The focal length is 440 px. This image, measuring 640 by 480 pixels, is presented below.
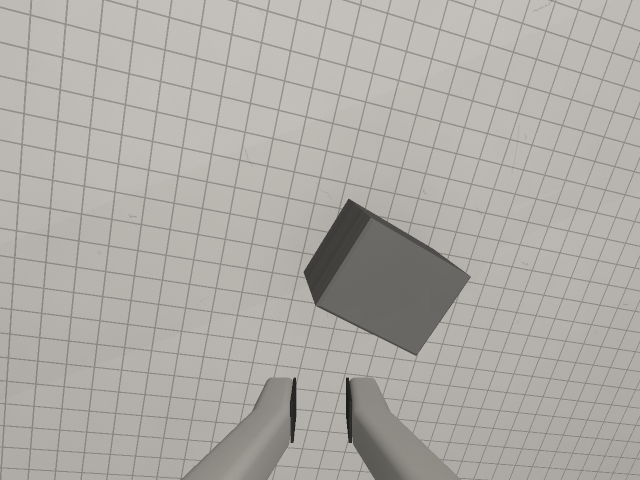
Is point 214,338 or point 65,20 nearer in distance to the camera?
point 65,20

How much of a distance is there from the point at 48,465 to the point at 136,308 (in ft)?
0.312

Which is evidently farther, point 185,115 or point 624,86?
point 624,86

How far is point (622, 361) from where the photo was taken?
0.256 meters

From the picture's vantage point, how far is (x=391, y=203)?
0.207 meters

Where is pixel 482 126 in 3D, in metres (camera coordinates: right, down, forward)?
(0.075, -0.053, 0.203)

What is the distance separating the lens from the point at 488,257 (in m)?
0.223

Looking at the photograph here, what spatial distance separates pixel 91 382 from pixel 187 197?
101 mm

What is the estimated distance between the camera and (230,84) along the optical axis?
181 mm

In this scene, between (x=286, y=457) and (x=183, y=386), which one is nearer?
(x=183, y=386)

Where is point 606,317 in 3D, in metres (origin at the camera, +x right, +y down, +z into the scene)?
(0.160, 0.043, 0.246)

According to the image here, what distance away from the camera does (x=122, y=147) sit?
7.13 inches

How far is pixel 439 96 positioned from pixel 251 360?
15.3 centimetres

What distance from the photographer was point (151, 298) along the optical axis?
201 mm

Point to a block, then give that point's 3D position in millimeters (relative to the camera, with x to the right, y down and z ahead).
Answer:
[382,279], at (24, 15, 172)

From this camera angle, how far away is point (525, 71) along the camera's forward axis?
0.199 m

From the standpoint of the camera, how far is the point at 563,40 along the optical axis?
19.8cm

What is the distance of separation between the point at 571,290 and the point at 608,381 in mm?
70
